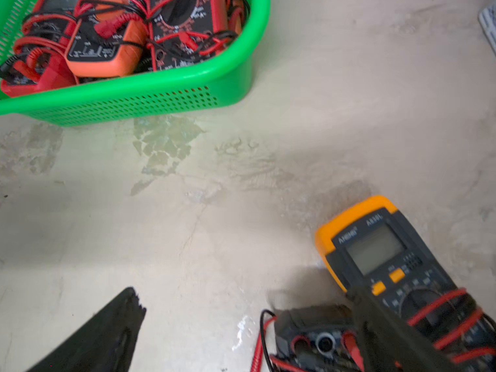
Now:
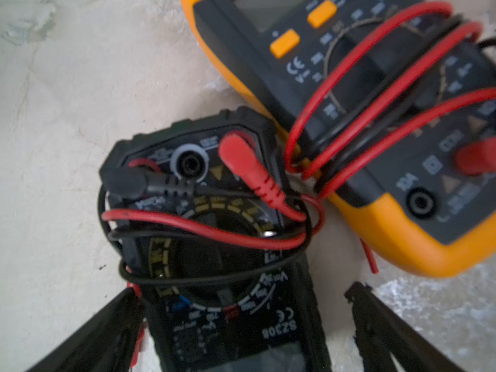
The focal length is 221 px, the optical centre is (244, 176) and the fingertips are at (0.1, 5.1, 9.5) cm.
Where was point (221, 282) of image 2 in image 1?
out of view
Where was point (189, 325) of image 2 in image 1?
out of view
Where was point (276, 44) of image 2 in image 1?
[373, 287]
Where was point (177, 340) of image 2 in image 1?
out of view
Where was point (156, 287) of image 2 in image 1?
out of view
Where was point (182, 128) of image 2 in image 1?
[323, 323]
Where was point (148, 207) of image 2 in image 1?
[301, 363]
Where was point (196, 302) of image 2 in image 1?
out of view
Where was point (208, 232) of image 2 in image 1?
out of view
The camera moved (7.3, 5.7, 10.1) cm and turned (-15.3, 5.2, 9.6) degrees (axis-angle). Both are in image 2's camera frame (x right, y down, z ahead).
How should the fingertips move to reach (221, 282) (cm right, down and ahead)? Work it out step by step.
Same point in image 1: out of view, so can't triangulate
Estimated depth: about 8.0 cm
Right of the camera: about -0.8 cm
Down from the camera: about 3.6 cm
From the fingertips = (right, down, depth) - fingertips = (-0.8, 3.6, 8.0) - (0.1, 5.1, 9.5) = (-0.9, -1.5, -1.5) cm
Between the fingers? no
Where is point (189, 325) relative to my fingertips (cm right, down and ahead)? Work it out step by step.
Same point in image 1: out of view, so can't triangulate
Estimated depth: about 8.4 cm
Right of the camera: about -2.1 cm
Down from the camera: about 5.3 cm
From the fingertips = (right, down, depth) - fingertips = (-2.1, 5.3, 8.4) - (0.1, 5.1, 9.5) = (-2.2, 0.2, -1.1) cm
Between the fingers? maybe
